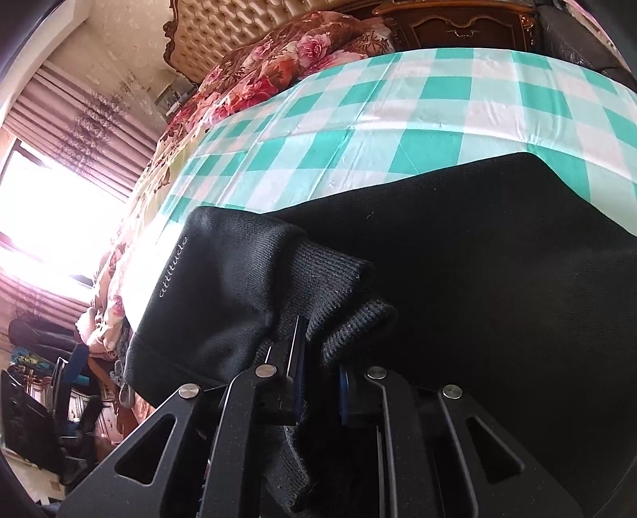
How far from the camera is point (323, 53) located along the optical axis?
2.175 feet

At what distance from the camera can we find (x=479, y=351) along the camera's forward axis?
100 millimetres

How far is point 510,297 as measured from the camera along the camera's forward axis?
0.098 meters

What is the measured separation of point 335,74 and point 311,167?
0.245 m

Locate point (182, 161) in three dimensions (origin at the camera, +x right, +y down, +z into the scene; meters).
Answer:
(-0.458, -0.342, 0.678)

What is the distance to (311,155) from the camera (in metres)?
0.262

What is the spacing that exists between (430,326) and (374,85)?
12.04 inches

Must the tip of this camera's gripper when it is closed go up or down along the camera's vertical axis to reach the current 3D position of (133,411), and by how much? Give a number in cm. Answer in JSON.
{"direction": "down", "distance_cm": 49.3}

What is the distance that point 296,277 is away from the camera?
13.7cm

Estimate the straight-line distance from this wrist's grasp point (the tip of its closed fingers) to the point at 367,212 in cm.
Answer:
8.1

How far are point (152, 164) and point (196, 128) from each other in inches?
19.87

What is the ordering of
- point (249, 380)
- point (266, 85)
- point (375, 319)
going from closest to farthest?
point (249, 380) < point (375, 319) < point (266, 85)

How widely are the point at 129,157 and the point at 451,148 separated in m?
2.711

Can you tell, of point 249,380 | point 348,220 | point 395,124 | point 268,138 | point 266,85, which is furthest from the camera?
point 266,85

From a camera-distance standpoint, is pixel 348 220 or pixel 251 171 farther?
pixel 251 171

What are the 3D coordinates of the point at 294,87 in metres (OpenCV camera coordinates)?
(-0.055, -0.370, 0.417)

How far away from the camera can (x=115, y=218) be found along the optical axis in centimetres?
182.4

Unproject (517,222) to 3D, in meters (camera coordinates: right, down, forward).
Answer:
(0.108, -0.023, 0.102)

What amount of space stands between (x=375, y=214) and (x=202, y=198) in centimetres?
37.6

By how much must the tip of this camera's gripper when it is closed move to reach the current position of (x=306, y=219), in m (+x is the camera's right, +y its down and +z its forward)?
(-0.011, -0.070, 0.050)

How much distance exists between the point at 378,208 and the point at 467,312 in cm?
8.4

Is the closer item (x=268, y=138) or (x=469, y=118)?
(x=469, y=118)

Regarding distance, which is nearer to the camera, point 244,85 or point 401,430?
point 401,430

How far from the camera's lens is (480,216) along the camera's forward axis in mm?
117

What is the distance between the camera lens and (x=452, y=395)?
6.5 centimetres

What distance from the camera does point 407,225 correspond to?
14.3 centimetres

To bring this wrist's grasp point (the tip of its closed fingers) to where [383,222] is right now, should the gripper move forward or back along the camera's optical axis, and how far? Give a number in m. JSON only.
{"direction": "forward", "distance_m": 0.022}
